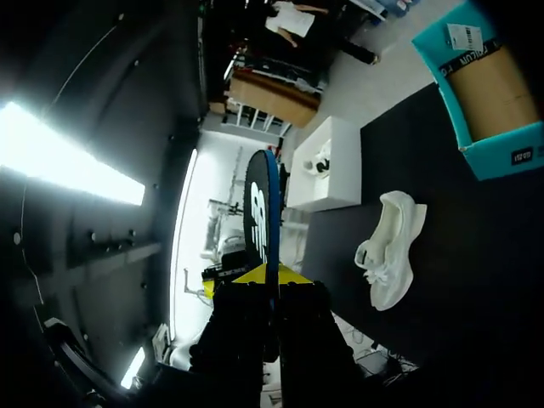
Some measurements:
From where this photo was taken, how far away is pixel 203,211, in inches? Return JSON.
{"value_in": 180.8}
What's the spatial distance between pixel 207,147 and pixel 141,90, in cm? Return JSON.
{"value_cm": 277.6}
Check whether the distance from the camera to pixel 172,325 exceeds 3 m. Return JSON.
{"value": true}
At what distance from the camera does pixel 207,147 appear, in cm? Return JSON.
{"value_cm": 483.3}
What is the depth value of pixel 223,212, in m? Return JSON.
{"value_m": 1.753}
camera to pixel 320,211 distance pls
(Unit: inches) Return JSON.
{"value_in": 32.7}
